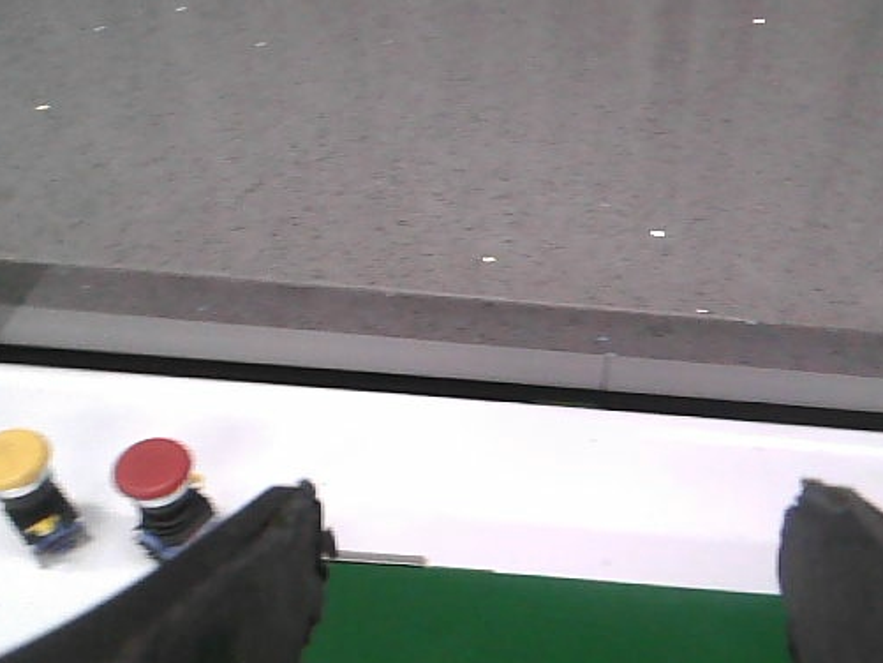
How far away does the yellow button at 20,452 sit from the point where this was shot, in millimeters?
439 millimeters
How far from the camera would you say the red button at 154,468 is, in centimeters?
43.7 centimeters
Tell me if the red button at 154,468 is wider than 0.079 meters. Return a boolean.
False
